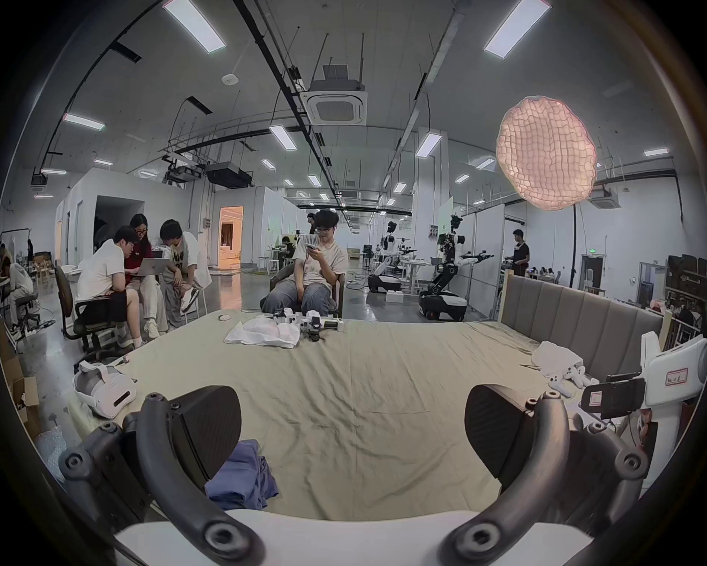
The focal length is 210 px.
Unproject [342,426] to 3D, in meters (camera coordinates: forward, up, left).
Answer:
(0.444, -0.355, 0.026)

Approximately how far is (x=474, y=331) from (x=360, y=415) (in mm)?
969

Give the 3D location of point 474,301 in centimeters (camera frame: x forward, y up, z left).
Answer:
(335.0, -33.2, -215.8)

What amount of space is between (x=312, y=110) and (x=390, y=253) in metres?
3.18

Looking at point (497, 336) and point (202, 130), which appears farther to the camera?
point (202, 130)

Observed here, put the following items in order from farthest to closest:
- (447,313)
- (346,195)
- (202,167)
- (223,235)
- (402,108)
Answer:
(346,195)
(223,235)
(202,167)
(402,108)
(447,313)

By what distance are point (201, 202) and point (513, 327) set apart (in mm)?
8750

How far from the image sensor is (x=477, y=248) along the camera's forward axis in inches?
130.67

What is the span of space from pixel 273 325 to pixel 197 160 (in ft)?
26.90

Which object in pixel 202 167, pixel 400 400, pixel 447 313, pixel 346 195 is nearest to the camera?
pixel 400 400

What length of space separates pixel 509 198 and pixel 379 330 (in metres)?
9.45

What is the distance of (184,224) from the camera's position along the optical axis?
19.012 feet

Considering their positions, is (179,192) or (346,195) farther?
(346,195)

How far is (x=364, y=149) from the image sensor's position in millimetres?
6616

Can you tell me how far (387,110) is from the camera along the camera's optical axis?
4.67 metres

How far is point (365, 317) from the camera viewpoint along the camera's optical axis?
2.96 metres

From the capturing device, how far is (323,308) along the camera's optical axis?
59.03 inches

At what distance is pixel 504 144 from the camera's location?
1112 millimetres

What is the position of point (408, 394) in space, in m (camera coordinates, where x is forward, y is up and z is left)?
(0.582, -0.347, -0.170)

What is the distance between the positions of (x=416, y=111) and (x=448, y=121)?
1.95 m

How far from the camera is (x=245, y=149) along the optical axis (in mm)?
5966

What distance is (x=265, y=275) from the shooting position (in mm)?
6025

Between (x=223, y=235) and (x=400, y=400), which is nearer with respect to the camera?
(x=400, y=400)
